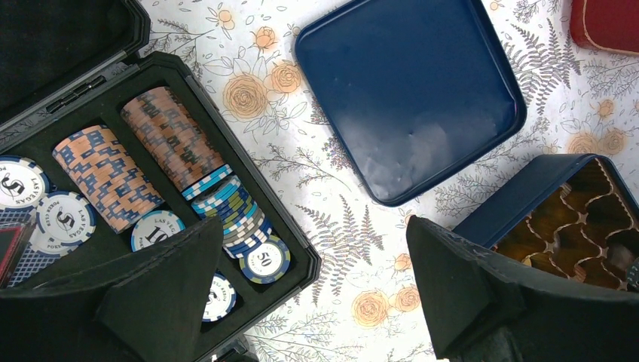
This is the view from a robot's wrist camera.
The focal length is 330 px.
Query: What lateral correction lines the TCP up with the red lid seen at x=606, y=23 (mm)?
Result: 309 millimeters right
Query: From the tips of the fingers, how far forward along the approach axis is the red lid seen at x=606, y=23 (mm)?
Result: approx. 273 millimeters
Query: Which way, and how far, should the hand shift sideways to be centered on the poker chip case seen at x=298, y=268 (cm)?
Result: 1.6 centimeters left
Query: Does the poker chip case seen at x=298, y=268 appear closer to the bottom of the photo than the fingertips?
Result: yes
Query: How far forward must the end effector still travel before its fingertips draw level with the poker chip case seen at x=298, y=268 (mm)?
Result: approx. 34 millimeters
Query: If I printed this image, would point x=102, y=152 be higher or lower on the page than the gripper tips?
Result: higher
